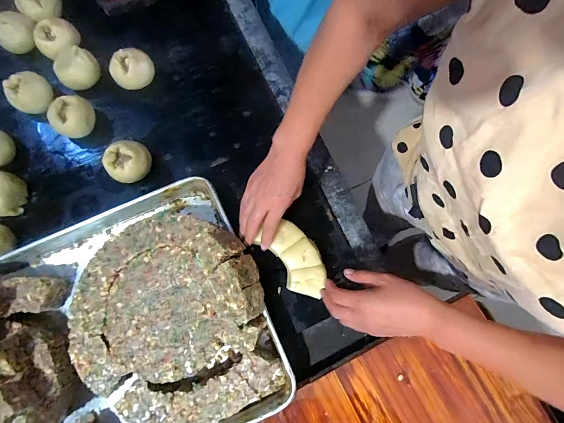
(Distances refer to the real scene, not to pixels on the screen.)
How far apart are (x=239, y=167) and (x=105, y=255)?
0.908ft

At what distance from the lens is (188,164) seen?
23.97 inches

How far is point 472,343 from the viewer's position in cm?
33.0

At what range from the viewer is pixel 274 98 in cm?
65.0

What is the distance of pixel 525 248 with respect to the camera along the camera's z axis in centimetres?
24.5

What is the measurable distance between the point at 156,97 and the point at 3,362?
1.645 feet

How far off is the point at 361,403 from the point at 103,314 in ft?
1.397

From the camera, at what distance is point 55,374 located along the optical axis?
487mm

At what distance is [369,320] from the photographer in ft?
1.314

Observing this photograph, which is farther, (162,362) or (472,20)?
(162,362)

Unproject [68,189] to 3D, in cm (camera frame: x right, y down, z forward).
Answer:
(-40.9, -4.2, 60.8)

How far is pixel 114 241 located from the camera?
0.523 metres

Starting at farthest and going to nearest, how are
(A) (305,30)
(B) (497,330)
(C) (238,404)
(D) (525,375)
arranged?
(A) (305,30)
(C) (238,404)
(B) (497,330)
(D) (525,375)

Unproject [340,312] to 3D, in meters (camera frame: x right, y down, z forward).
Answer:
(0.078, 0.134, 0.421)

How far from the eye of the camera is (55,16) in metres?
0.640

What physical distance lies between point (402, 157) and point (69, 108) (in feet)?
1.966

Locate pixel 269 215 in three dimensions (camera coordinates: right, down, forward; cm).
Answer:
(-1.9, 0.7, 49.1)

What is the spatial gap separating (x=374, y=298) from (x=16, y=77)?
71.8 centimetres

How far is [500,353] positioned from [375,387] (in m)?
0.236

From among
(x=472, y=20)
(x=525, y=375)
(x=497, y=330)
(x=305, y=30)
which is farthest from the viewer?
(x=305, y=30)

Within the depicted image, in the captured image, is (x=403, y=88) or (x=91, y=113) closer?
(x=91, y=113)

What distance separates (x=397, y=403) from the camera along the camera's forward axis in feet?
1.604

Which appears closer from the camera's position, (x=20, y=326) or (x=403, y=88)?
(x=20, y=326)
